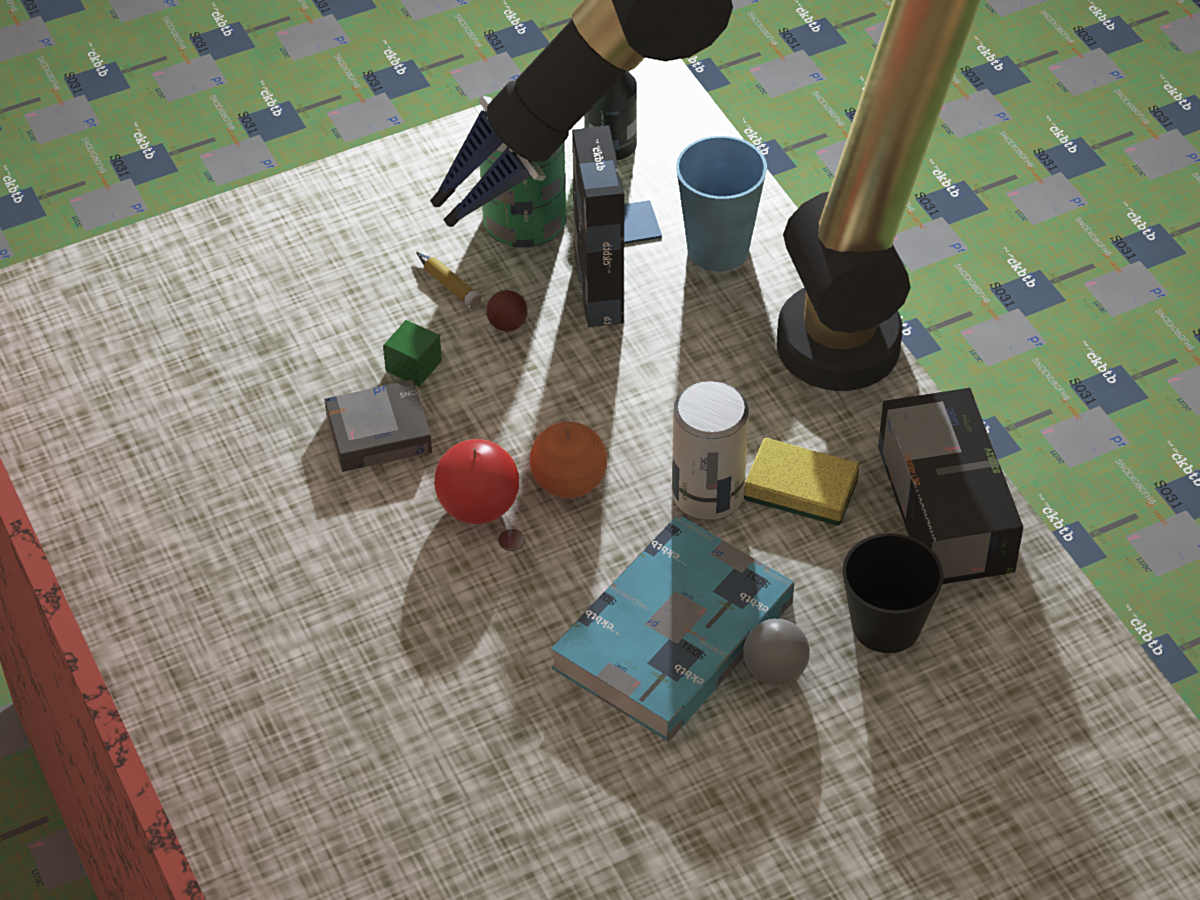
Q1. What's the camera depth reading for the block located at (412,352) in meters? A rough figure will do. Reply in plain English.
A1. The block located at (412,352) sits about 2.5 m away.

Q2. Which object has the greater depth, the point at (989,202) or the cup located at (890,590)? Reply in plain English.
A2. The point at (989,202) is more distant.

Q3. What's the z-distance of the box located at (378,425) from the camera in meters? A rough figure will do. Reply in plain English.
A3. 2.4 m or so.

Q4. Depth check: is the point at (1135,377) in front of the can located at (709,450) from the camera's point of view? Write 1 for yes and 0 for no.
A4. 0

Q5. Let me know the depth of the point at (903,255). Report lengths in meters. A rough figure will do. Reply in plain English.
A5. Roughly 3.6 m.

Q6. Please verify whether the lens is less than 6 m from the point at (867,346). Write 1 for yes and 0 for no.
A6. 1

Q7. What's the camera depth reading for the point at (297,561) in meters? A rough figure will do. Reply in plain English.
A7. The depth is 2.4 m.

